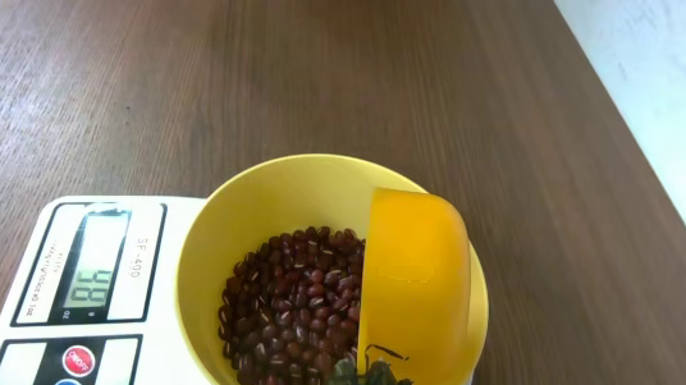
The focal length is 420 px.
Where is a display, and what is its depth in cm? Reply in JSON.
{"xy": [104, 232], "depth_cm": 21.1}
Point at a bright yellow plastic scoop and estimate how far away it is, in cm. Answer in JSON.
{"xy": [416, 256], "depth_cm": 10.9}
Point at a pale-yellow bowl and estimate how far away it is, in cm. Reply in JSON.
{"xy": [300, 191], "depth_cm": 19.4}
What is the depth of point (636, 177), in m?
0.395
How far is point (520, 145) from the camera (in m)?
0.374
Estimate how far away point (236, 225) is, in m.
0.177
